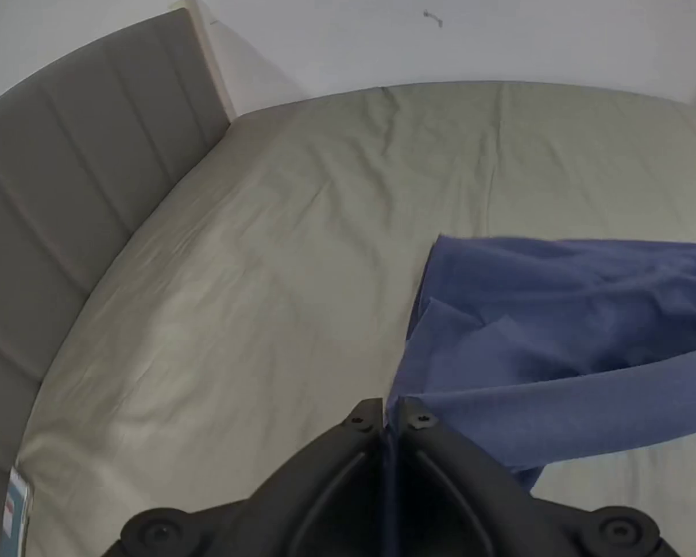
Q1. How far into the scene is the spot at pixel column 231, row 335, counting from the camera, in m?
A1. 0.315 m or so.

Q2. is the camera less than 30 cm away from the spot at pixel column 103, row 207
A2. no

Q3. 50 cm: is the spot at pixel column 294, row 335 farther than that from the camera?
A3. no

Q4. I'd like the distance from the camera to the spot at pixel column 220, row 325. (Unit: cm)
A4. It's about 32.7 cm away.

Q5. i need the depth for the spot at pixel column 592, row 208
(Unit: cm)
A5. Roughly 31.0 cm.

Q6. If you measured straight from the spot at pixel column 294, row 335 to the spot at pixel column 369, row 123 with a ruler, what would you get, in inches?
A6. About 17.8 in.

